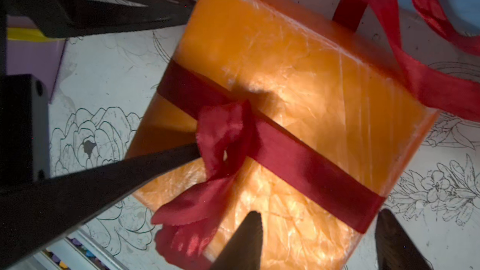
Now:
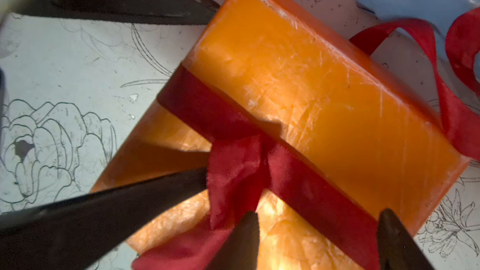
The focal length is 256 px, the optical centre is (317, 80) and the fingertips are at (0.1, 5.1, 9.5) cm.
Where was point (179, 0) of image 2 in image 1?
[162, 4]
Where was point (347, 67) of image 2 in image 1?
[306, 36]
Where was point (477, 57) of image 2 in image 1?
[446, 5]
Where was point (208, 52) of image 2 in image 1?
[190, 43]
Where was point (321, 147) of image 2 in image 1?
[291, 113]
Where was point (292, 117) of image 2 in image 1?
[264, 89]
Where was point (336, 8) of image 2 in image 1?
out of view
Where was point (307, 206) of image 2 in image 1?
[284, 168]
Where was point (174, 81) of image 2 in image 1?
[167, 73]
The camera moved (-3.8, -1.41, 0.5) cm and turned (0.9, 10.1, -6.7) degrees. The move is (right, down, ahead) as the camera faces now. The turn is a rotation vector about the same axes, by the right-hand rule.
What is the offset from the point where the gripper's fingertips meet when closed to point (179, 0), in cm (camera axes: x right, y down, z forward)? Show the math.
In image 1: (162, 4)
Lens distortion: small
With the camera's turn undone = (162, 4) rotated by (-0.9, -10.1, 6.7) degrees = (105, -24)
Shift in x = 105 - 179 = -74 px
Pixels from centre = 105 - 317 = -212 px
Depth = (focal length * move right - pixels from centre * move ahead) / shift = (256 * (-3.8) - (-212) * 0.5) / (-74) = (-972.8 - (-106)) / (-74) = -866.8 / (-74) = 11.7 cm
Right of the camera ~ -6.3 cm
Down from the camera ~ -3.4 cm
Offset = (right, down, depth) - fingertips = (-6.3, -3.4, 11.7) - (0.1, 5.1, 9.5) = (-6.4, -8.5, 2.2) cm
Between the fingers? no
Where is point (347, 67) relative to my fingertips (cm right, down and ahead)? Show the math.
In image 1: (306, 36)
Lens distortion: small
With the camera's turn undone = (306, 36) rotated by (-0.9, -10.1, 6.7) degrees = (265, 36)
Shift in x = 265 - 347 = -82 px
Pixels from centre = 265 - 317 = -52 px
Depth = (focal length * move right - pixels from centre * move ahead) / shift = (256 * (-3.8) - (-52) * 0.5) / (-82) = (-972.8 - (-26)) / (-82) = -946.8 / (-82) = 11.5 cm
Right of the camera = (x - centre x) * depth / focal length = (347 - 317) * 11.5 / 256 = 1.3 cm
Down from the camera = (y - centre y) * depth / focal length = (67 - 80) * 11.5 / 256 = -0.6 cm
Offset = (right, down, depth) - fingertips = (1.3, -0.6, 11.5) - (0.1, 5.1, 9.5) = (1.2, -5.7, 2.0) cm
Between the fingers? no
